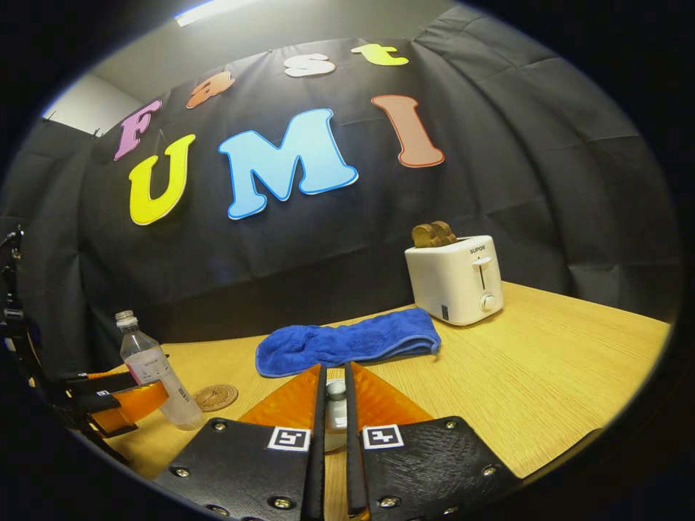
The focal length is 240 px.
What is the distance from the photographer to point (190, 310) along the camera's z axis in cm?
57.0

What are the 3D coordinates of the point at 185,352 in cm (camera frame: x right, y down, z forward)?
(-45.5, 29.6, 49.2)

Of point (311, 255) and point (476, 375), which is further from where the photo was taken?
point (311, 255)

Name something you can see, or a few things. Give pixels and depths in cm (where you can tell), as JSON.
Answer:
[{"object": "coaster", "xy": [216, 396], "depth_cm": 24.0}, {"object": "lid", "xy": [335, 414]}]

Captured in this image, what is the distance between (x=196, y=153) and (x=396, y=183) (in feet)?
2.147

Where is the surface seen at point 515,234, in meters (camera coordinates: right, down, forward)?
(0.492, -0.089, 0.550)

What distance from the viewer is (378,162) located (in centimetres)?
59.7

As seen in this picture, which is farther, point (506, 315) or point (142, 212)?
point (142, 212)

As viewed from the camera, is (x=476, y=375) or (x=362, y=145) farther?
(x=362, y=145)

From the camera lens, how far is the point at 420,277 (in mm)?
478

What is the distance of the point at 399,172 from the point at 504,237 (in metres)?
0.377

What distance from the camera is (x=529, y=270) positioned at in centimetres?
52.0

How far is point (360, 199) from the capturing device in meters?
0.585

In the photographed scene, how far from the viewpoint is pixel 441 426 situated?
0.059 meters

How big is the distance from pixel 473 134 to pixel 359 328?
0.764 metres

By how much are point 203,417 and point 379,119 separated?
90.2 cm

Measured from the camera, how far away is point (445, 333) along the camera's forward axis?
1.160 feet

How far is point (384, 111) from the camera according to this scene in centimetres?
62.0
